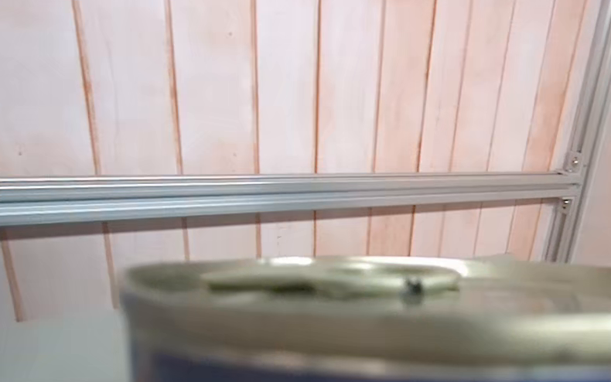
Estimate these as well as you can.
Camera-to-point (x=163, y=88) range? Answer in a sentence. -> Relative to the camera, point (x=163, y=88) sits at a depth of 543 millimeters.
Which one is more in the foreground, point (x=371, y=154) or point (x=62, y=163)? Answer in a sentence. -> Of point (x=371, y=154) and point (x=62, y=163), the camera is closer to point (x=62, y=163).
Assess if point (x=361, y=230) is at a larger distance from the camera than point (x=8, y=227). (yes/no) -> yes
